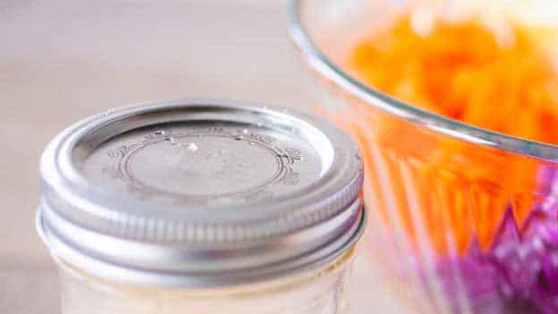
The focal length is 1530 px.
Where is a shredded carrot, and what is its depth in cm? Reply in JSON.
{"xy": [480, 101], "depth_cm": 48.9}
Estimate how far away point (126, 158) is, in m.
0.372
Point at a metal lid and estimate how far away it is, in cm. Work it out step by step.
Position in the image: (201, 194)
Endpoints: (44, 196), (361, 190)
Size in pixels = sqrt((361 - 44)**2 + (196 - 190)**2) = 317 px
True size ~ 7.5 cm
Distance from the camera = focal length * true size / size in pixels = 1530 * 7.5 / 317 = 36.2 cm
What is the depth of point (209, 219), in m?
0.348
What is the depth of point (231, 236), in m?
0.349
